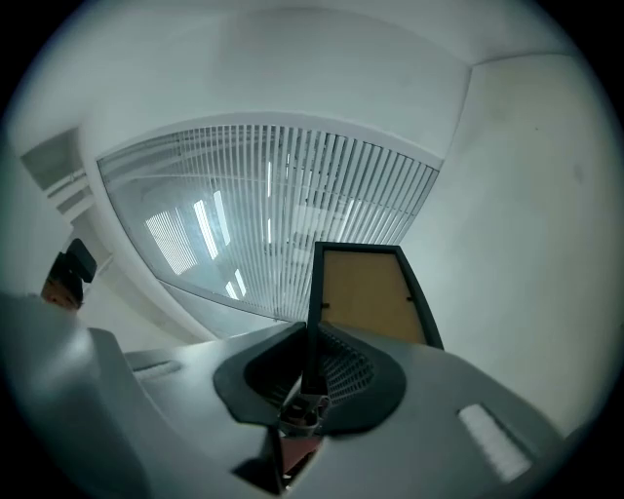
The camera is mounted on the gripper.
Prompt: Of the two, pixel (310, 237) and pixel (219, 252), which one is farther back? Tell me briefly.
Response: For pixel (310, 237) versus pixel (219, 252), the deeper object is pixel (219, 252).

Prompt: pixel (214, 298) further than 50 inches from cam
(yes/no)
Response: No

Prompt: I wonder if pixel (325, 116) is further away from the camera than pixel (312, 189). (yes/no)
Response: No

